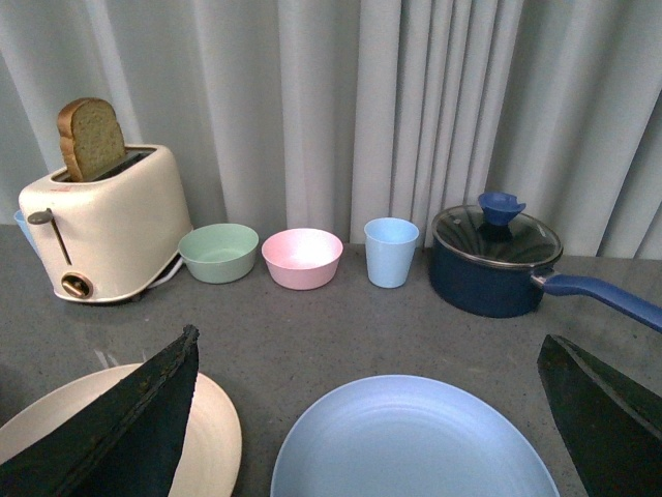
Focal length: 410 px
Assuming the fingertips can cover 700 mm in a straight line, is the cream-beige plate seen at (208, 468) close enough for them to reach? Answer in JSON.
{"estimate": true}
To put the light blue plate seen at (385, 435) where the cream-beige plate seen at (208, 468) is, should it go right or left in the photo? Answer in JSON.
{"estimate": "left"}
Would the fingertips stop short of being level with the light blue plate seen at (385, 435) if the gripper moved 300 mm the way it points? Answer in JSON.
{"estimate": false}
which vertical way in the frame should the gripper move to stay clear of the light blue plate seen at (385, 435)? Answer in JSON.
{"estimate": "up"}
